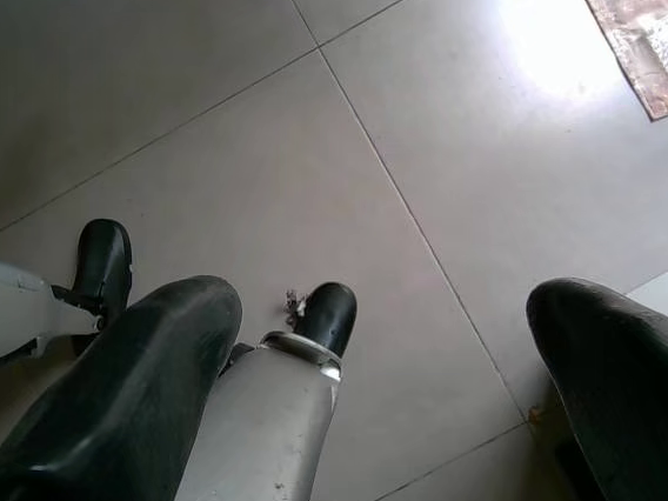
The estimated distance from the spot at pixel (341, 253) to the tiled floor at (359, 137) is 6.3 inches.
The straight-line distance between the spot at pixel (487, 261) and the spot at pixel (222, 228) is 14.3 inches.
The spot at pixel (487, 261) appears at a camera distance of 25.3 inches.
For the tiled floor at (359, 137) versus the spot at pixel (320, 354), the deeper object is the tiled floor at (359, 137).
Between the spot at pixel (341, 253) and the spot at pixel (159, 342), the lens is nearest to the spot at pixel (159, 342).
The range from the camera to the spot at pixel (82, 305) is 23.0 inches.
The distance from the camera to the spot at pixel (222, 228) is 26.1 inches.
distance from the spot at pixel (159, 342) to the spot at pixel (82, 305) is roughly 23.1 inches
